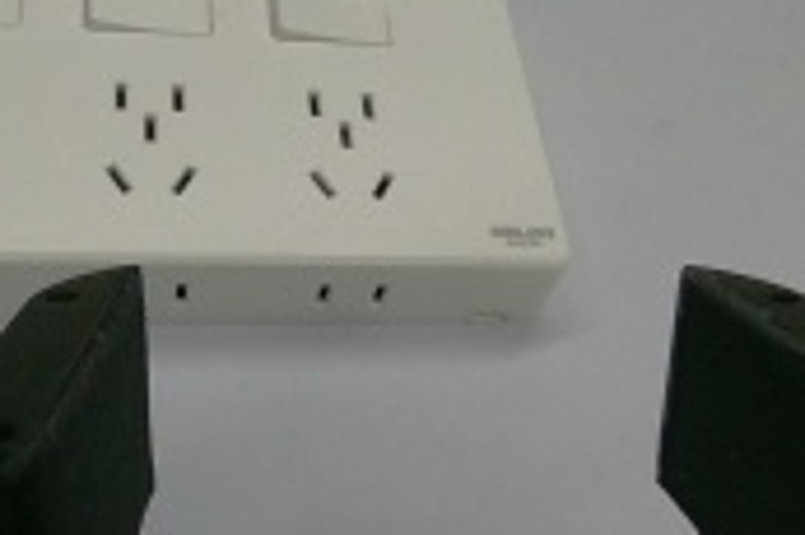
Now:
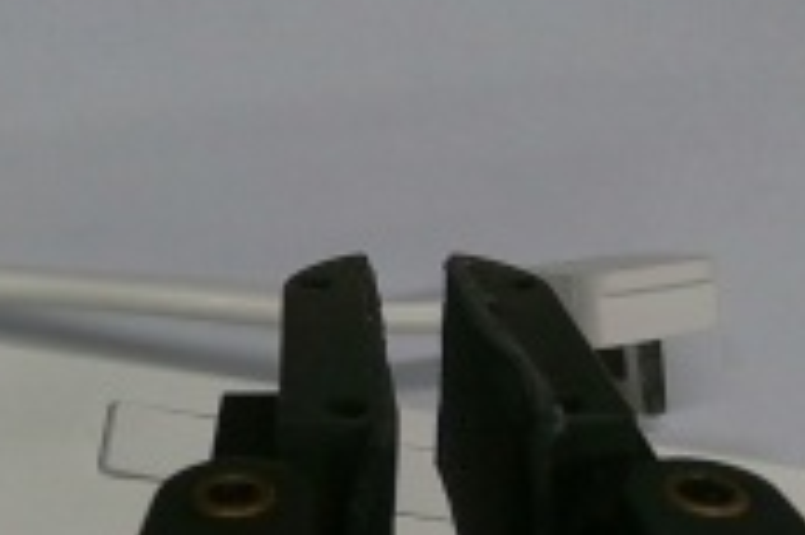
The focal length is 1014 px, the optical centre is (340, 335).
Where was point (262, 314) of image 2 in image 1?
out of view
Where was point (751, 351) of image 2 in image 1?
out of view
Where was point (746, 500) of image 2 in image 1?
on the gripper
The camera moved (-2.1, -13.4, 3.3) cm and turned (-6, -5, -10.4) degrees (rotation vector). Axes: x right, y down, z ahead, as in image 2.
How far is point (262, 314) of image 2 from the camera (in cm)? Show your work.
Same point in image 1: out of view, so can't triangulate
Depth ≈ 20.9 cm
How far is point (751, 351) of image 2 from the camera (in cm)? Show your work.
Same point in image 1: out of view, so can't triangulate
Depth ≈ 25.2 cm
